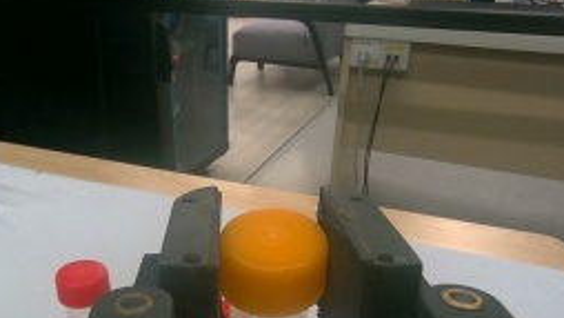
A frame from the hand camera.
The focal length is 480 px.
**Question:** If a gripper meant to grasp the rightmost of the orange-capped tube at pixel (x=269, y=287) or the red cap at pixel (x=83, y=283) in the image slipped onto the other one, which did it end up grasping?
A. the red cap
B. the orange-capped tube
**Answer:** A. the red cap

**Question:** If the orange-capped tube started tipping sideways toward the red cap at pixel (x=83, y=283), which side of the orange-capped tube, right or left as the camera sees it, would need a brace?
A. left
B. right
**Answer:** A. left

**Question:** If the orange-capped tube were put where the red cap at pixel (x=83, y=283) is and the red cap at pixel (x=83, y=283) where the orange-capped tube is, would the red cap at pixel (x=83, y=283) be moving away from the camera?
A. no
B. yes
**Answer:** A. no

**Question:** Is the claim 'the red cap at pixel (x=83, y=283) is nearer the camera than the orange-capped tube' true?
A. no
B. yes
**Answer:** A. no

